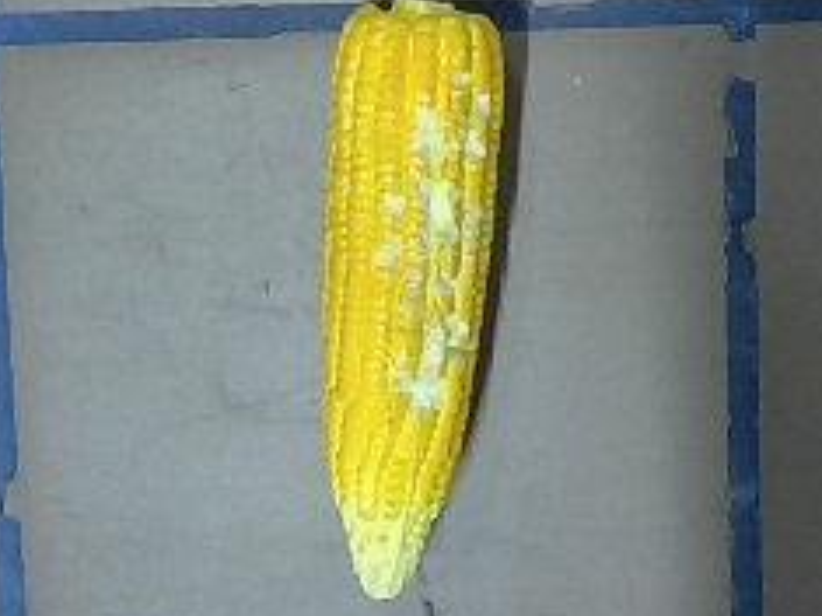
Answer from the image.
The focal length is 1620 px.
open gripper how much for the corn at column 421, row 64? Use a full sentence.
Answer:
To fit around the corn at column 421, row 64, the fingers should spread 4.7 cm.
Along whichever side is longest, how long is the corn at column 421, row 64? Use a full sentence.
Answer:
Based on the photo, the length of the corn at column 421, row 64 is estimated at 18.2 cm.
